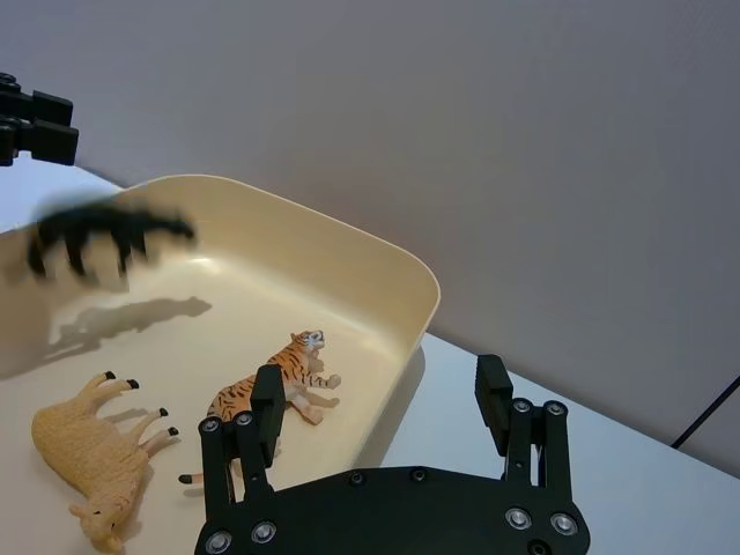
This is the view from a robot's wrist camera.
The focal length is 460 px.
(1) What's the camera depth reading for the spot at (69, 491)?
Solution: 0.240 m
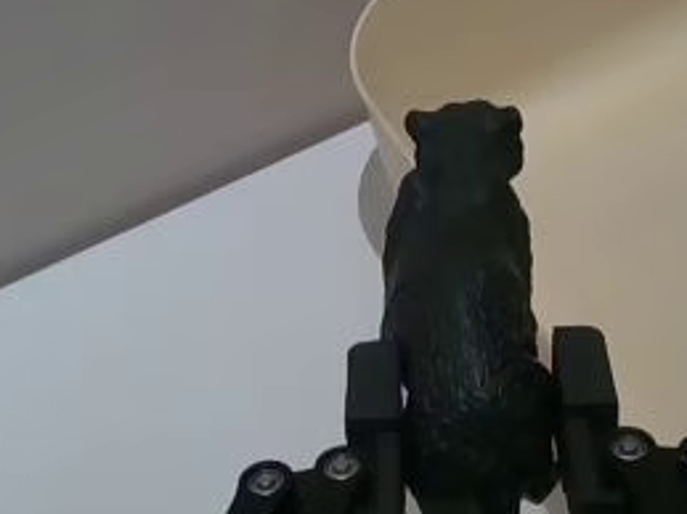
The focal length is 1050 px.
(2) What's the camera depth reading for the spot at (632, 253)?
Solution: 0.332 m
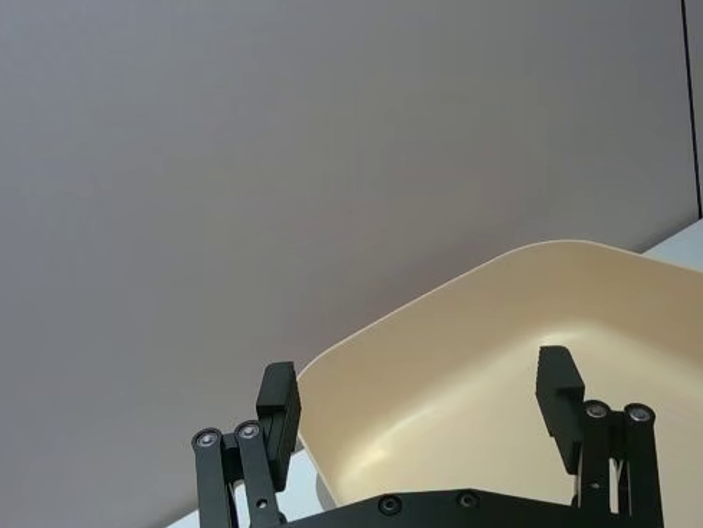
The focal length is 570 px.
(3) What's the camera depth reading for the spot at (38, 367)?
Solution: 0.315 m
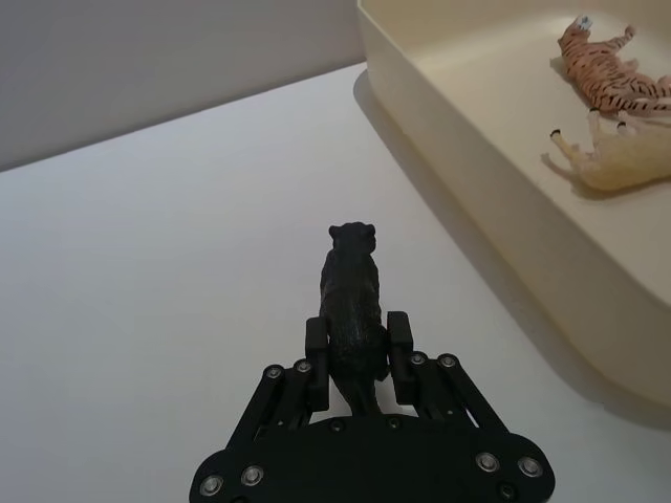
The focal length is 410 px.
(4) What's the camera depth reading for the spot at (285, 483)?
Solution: 0.099 m
